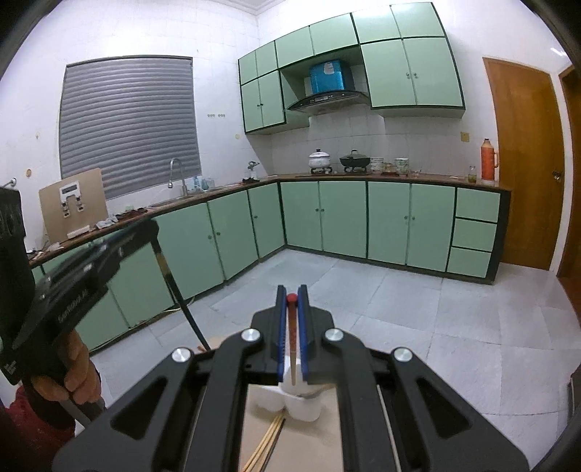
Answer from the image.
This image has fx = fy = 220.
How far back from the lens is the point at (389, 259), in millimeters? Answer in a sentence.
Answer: The point at (389, 259) appears at a camera distance of 1800 mm.
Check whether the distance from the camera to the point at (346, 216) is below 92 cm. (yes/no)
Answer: no
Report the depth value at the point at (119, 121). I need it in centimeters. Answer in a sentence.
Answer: The point at (119, 121) appears at a camera distance of 132.0 cm.
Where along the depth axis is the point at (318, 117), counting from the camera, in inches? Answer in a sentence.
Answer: The point at (318, 117) appears at a camera distance of 89.7 in.
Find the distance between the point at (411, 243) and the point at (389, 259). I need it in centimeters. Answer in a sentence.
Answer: The distance of the point at (411, 243) from the point at (389, 259) is about 25.2 cm.
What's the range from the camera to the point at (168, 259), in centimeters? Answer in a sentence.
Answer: The point at (168, 259) sits 143.8 cm from the camera.
